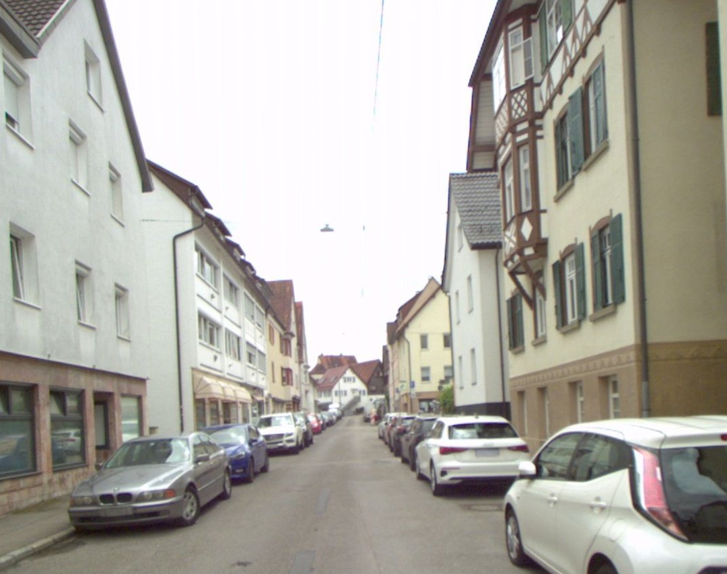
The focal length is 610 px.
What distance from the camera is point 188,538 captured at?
8.31 metres

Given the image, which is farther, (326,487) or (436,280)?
(436,280)

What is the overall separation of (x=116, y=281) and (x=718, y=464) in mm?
15583

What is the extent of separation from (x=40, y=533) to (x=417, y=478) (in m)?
7.80

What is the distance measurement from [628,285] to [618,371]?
161 centimetres

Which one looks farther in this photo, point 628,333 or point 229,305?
point 229,305

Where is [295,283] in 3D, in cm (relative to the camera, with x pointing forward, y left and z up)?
(6733, 740, 11)

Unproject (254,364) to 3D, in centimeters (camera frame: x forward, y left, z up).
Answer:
(3591, 647, -459)

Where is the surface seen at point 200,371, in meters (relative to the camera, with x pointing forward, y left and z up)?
(23.98, 6.52, -3.33)

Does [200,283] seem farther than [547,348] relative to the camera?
Yes

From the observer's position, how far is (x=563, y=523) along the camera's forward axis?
4.28 meters

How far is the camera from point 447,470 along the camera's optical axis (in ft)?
33.6

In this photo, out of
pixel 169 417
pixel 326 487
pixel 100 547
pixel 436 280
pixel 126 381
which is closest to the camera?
pixel 100 547

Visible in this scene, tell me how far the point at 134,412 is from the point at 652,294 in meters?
13.5

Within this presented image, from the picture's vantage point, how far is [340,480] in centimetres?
1416

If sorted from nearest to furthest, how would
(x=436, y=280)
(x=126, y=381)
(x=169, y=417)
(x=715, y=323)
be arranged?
(x=715, y=323)
(x=126, y=381)
(x=169, y=417)
(x=436, y=280)

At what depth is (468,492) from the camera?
38.8 ft

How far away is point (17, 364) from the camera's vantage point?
11120mm

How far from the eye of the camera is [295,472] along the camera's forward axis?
55.8ft

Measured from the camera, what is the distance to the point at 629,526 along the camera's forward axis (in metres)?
3.54

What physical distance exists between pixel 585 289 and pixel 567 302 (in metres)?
1.41

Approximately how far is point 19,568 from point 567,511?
664 centimetres

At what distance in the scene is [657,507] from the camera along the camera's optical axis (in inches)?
135
